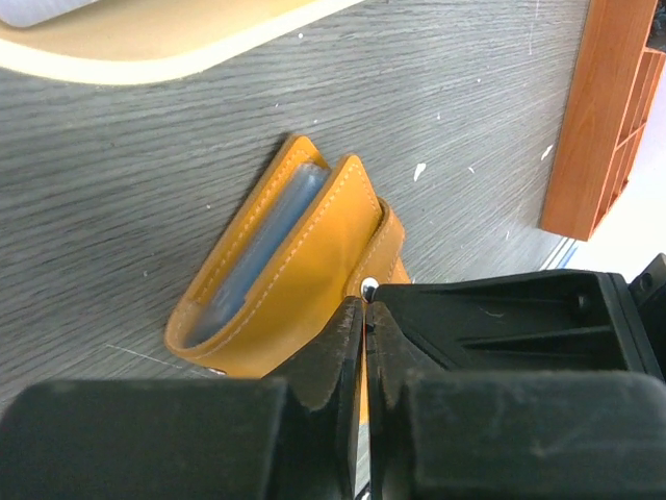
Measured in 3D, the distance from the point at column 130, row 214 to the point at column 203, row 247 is 1 inch.
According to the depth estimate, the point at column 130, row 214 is 4 inches from the camera.
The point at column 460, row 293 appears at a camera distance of 6 inches.
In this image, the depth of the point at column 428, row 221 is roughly 9 inches.
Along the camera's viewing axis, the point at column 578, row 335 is 5 inches out.
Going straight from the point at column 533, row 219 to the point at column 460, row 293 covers 12 inches.
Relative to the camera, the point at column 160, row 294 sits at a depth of 5 inches.
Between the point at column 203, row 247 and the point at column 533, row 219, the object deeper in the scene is the point at column 533, row 219.
